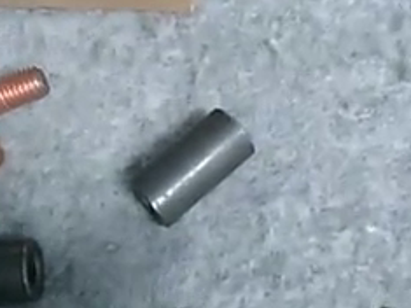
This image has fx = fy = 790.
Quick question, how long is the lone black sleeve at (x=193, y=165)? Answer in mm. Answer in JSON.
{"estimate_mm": 36}
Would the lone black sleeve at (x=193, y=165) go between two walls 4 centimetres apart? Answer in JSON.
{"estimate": true}
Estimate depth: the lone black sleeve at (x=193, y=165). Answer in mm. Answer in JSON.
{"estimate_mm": 219}
